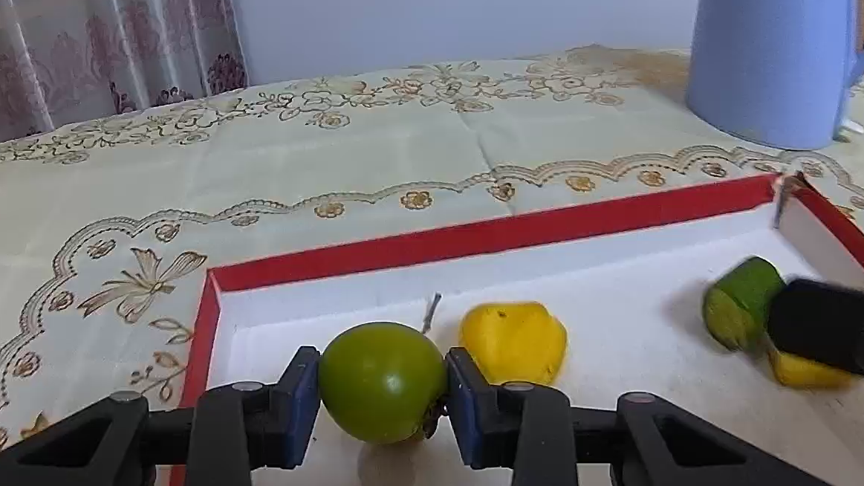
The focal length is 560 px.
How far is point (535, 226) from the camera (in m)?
0.255
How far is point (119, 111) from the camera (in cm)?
105.0
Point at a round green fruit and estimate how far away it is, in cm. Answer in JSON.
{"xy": [380, 374], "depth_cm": 12.8}
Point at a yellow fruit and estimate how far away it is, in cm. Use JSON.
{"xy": [512, 341], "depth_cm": 20.1}
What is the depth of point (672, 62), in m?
0.534
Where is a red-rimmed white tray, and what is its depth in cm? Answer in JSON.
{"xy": [624, 270], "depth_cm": 25.9}
